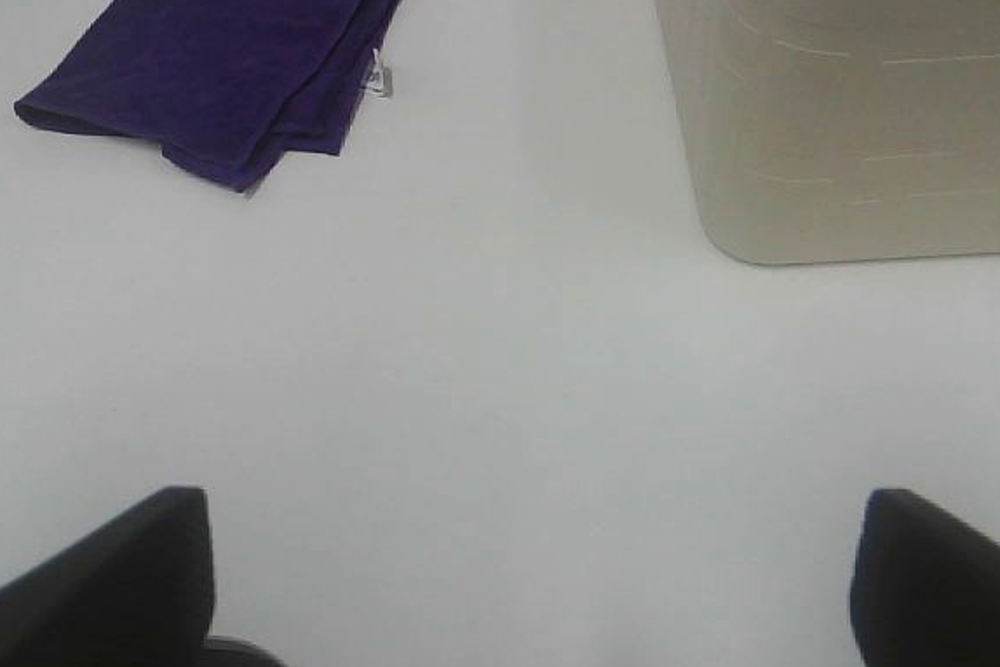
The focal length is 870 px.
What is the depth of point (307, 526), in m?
0.346
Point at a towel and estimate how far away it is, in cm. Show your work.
Position in the image: (230, 54)
Opposite edges: (104, 12), (360, 93)
Span in the image = √((360 - 104)² + (93 - 12)²) = 269 px
Physical span ≈ 15.4 cm
Distance from the camera = focal length × physical span / span in the image = 870 × 15.4 / 269 = 49.8 cm
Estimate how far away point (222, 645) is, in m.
0.321
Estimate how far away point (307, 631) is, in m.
0.324
